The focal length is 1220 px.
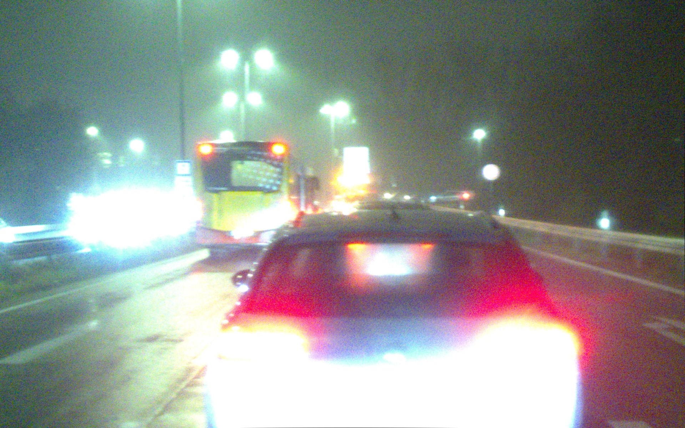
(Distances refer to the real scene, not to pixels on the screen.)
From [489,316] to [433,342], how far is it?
27 centimetres

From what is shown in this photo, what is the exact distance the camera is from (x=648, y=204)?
46.1 meters

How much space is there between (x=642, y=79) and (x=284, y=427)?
109 feet

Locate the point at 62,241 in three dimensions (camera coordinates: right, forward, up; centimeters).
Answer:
(-578, 2542, -67)

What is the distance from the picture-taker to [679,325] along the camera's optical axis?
15073mm

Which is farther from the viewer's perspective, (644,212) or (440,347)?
(644,212)

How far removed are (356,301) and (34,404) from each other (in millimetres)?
4902

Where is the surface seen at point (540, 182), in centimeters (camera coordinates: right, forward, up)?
(1193, 7283, 163)

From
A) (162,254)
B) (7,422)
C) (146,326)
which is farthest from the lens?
(162,254)

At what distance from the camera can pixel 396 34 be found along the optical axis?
512 centimetres

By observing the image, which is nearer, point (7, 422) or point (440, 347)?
point (440, 347)

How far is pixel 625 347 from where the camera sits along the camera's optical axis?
13.0 m

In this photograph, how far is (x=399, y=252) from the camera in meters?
5.35

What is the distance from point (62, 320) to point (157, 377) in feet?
18.1

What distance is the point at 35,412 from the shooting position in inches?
350

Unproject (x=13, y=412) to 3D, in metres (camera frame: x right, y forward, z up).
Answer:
(-2.38, 8.91, -1.47)

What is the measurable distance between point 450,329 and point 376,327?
12.1 inches

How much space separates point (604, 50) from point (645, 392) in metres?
40.0

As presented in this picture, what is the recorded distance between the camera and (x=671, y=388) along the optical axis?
1009 centimetres

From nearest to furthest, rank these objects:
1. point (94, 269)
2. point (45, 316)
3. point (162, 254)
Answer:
1. point (45, 316)
2. point (94, 269)
3. point (162, 254)

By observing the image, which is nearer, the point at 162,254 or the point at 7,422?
the point at 7,422

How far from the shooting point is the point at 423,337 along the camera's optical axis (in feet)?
16.6

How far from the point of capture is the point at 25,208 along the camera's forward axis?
68841 millimetres
